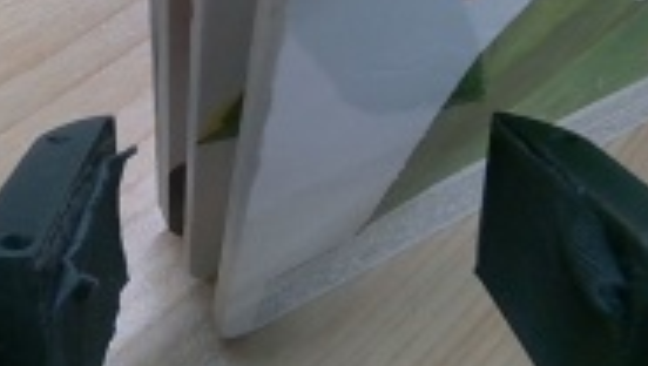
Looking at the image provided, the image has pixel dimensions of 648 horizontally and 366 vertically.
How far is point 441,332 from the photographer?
145 mm

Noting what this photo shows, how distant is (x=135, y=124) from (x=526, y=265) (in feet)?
0.30

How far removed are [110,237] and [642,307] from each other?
5.7 centimetres

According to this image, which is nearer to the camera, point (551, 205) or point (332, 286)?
point (551, 205)

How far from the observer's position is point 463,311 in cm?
14.8

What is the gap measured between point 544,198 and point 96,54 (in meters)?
0.11

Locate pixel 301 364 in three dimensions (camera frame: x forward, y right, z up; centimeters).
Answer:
(13.7, -0.5, -3.2)

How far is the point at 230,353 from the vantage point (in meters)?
0.14

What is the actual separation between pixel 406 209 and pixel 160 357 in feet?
0.16

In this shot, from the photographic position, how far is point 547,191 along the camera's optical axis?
3.41 inches

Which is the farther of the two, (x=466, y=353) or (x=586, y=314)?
(x=466, y=353)

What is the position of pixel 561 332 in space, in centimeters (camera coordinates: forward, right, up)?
(8.6, 2.5, -1.6)

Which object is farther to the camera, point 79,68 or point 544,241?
point 79,68

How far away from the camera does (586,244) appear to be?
0.08 metres

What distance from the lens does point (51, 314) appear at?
0.07 metres

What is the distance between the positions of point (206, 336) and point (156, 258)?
17mm

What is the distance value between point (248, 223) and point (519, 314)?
0.04 meters

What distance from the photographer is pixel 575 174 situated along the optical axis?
3.35 inches

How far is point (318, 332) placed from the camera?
141 mm

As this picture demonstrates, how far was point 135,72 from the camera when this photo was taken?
0.16 meters

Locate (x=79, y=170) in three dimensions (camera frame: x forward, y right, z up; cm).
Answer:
(8.2, -2.7, 0.1)
